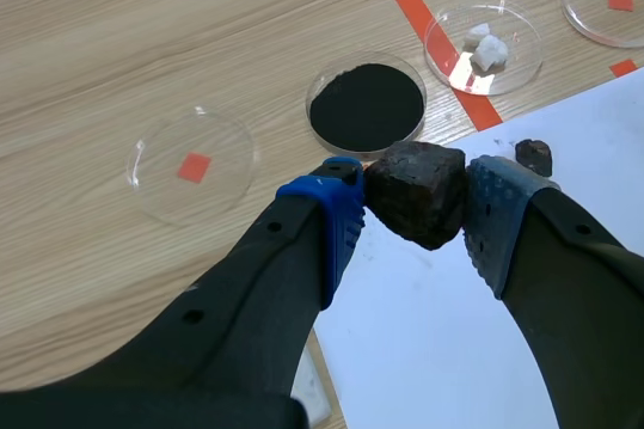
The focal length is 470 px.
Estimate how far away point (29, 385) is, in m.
0.280
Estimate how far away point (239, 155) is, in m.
0.339
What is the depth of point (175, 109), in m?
0.361
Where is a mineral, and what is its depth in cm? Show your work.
Pixel: (418, 188)
Opposite edges: (409, 240), (420, 143)
Span in pixels = √((420 - 409)² + (240 - 143)²) = 98 px
Real span ≈ 3.2 cm
Distance = focal length × real span / span in pixels = 470 × 3.2 / 98 = 15.3 cm
